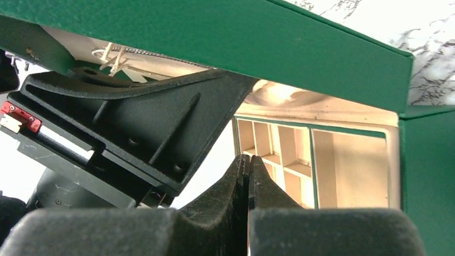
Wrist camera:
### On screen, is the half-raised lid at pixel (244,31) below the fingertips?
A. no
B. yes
A.

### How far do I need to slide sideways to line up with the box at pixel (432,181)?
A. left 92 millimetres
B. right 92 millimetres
B.

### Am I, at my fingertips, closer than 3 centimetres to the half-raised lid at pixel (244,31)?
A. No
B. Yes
A.

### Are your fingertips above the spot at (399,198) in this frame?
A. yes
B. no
A.

